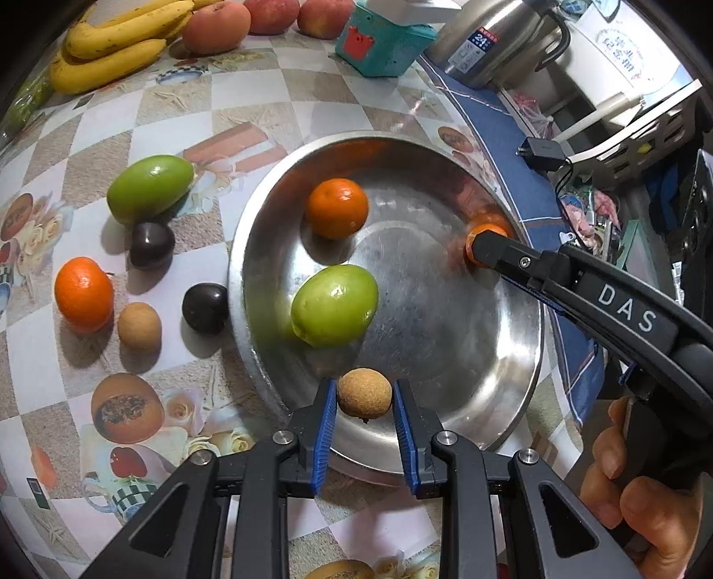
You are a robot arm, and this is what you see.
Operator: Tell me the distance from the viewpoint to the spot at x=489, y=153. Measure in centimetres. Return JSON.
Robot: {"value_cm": 27.7}
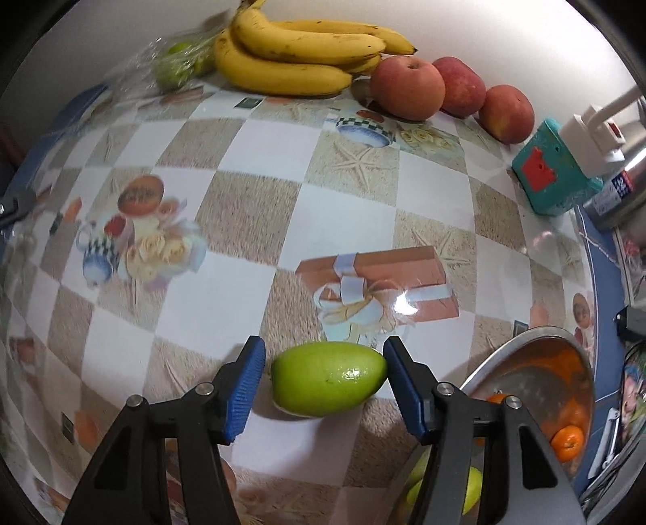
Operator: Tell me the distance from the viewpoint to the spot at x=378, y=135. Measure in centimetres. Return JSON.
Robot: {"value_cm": 18.3}
